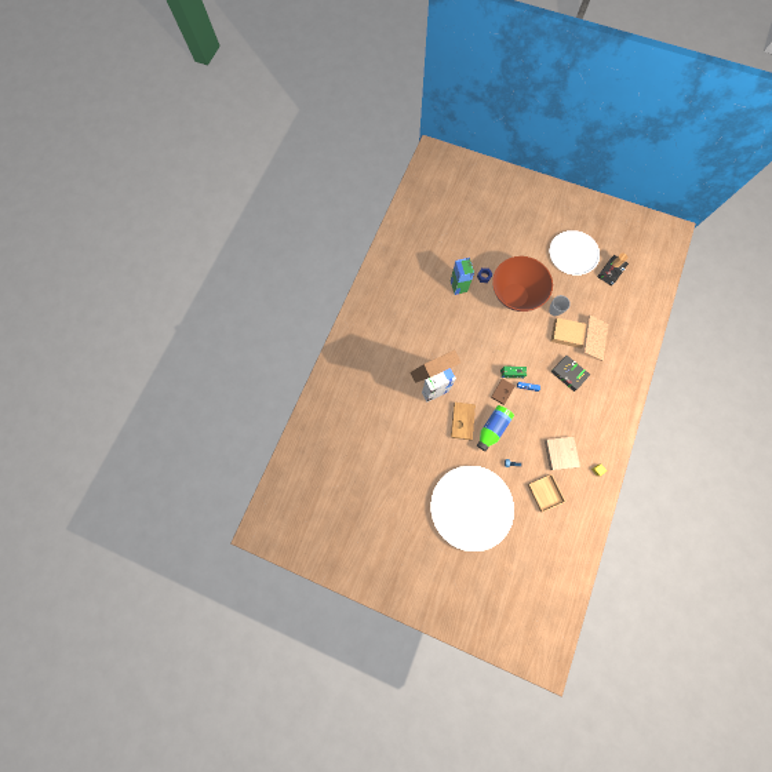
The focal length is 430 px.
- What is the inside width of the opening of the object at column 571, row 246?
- Approximately 14.3 centimetres.
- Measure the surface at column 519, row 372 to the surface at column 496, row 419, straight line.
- Approximately 15.1 centimetres.
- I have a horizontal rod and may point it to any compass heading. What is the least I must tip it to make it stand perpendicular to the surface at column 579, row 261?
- Approximately 89°.
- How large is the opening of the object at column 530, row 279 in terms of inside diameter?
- Approximately 16.0 centimetres.
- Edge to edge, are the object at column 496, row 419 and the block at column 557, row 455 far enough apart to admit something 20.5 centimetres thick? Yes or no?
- No.
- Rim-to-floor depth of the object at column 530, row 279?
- Approximately 7.9 centimetres.
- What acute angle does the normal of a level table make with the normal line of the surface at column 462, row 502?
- Approximately 0°.
